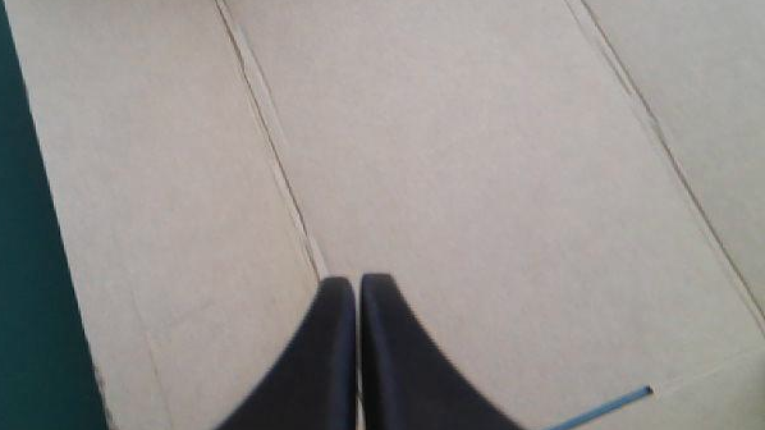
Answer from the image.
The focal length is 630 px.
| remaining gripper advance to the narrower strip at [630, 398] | 114 millimeters |
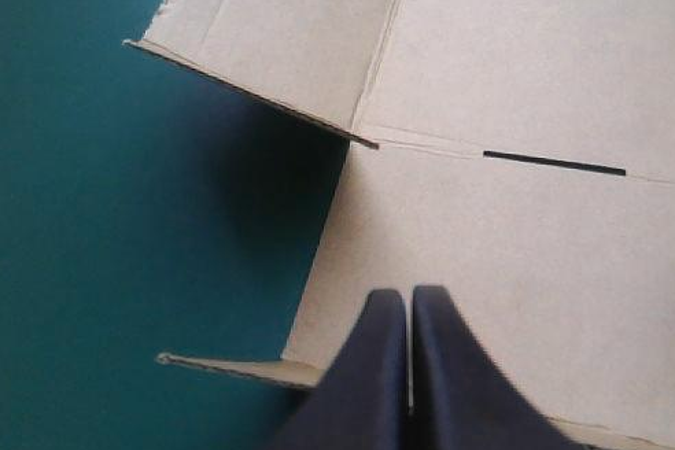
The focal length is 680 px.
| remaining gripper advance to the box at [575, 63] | 200 millimeters |
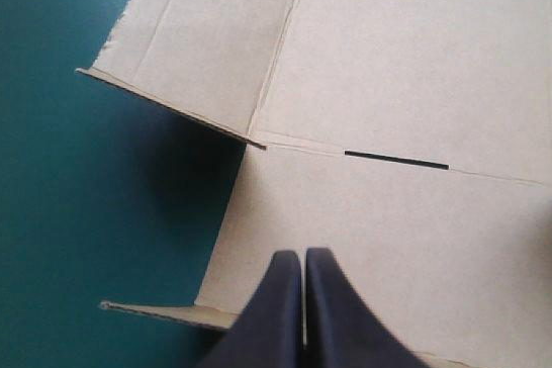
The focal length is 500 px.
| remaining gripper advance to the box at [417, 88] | 200 millimeters |
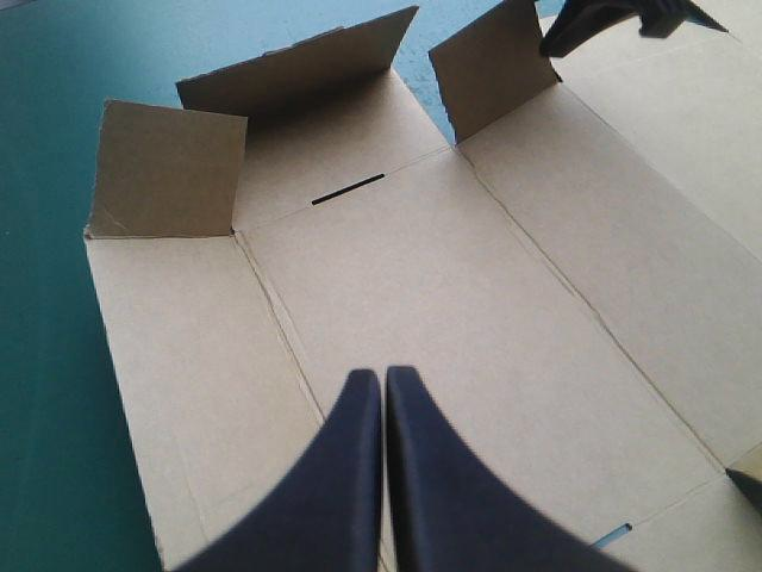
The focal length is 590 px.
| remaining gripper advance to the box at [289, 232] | 291 millimeters |
